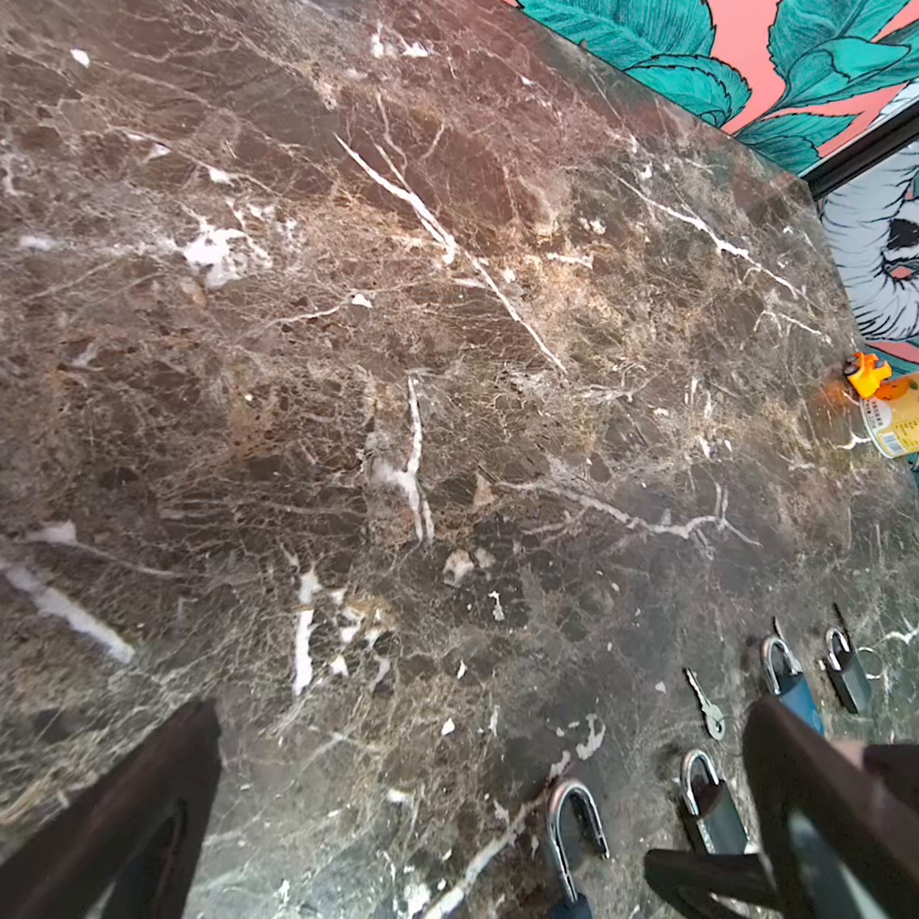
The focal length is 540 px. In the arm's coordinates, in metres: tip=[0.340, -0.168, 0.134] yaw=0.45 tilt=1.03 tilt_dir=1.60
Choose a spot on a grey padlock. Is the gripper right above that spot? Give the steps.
Grey padlock: at (714, 826)
Going straight down, the gripper lands at: (267, 710)
Error right in the image ~ 0.220 m
Error up in the image ~ -0.053 m
Image right, in the arm's axes = (cos(yaw), sin(yaw)) = (cos(0.45), sin(0.45)) = (0.900, 0.435)
Image up, in the arm's axes = (-sin(yaw), cos(yaw)) = (-0.435, 0.900)
Move = error right * image right + error up * image up = 0.220 * (0.900, 0.435) + (-0.053) * (-0.435, 0.900) = (0.221, 0.048) m
New position = tip + move = (0.340, -0.168) + (0.221, 0.048) = (0.561, -0.120) m
Length of the move = sqrt(0.221**2 + 0.048**2) = 0.226 m
Lined up (within 0.02 m)? 0.226 >= 0.02, so no
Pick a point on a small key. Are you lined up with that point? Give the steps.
Small key: at (710, 708)
Going straight down, the gripper lands at: (267, 710)
Error right in the image ~ 0.244 m
Error up in the image ~ -0.006 m
Image right, in the arm's axes = (cos(yaw), sin(yaw)) = (cos(0.45), sin(0.45)) = (0.900, 0.435)
Image up, in the arm's axes = (-sin(yaw), cos(yaw)) = (-0.435, 0.900)
Move = error right * image right + error up * image up = 0.244 * (0.900, 0.435) + (-0.006) * (-0.435, 0.900) = (0.222, 0.101) m
New position = tip + move = (0.340, -0.168) + (0.222, 0.101) = (0.562, -0.067) m
Length of the move = sqrt(0.222**2 + 0.101**2) = 0.244 m
Lined up (within 0.02 m)? 0.244 >= 0.02, so no
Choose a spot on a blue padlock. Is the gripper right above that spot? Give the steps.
Blue padlock: at (785, 674)
Going straight down, the gripper lands at: (267, 710)
Error right in the image ~ 0.324 m
Error up in the image ~ 0.011 m
Image right, in the arm's axes = (cos(yaw), sin(yaw)) = (cos(0.45), sin(0.45)) = (0.900, 0.435)
Image up, in the arm's axes = (-sin(yaw), cos(yaw)) = (-0.435, 0.900)
Move = error right * image right + error up * image up = 0.324 * (0.900, 0.435) + 0.011 * (-0.435, 0.900) = (0.287, 0.151) m
New position = tip + move = (0.340, -0.168) + (0.287, 0.151) = (0.627, -0.017) m
Length of the move = sqrt(0.287**2 + 0.151**2) = 0.324 m
Lined up (within 0.02 m)? 0.324 >= 0.02, so no
